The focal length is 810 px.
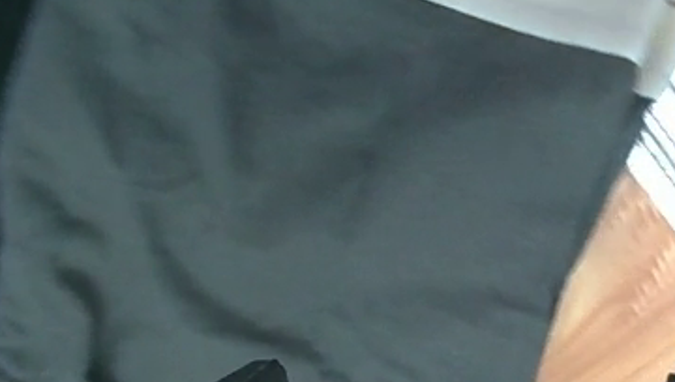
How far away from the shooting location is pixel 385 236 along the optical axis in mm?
241

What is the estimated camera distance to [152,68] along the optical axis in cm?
22.9

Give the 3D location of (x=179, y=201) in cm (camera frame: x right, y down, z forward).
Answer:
(-4.3, 0.4, 24.1)

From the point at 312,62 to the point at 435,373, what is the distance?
0.349 feet

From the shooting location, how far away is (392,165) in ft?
0.764

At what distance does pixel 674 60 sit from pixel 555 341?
0.328 feet

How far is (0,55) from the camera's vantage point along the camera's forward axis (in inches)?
8.96

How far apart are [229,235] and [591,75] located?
0.113 metres

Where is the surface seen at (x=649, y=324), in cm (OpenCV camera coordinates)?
(10.3, 4.4, 25.1)

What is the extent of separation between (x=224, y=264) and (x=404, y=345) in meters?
0.062

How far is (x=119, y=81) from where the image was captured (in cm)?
23.0

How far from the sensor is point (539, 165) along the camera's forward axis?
0.225m

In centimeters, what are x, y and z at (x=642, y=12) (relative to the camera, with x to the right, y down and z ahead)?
(8.0, -4.7, 20.5)

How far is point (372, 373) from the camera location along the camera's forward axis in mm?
264

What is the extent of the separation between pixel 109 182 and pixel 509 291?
0.118 metres

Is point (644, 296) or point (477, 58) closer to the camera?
point (477, 58)

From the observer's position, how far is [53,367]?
0.854 ft

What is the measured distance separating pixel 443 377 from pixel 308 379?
0.145 feet

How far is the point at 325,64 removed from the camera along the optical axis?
0.229 m
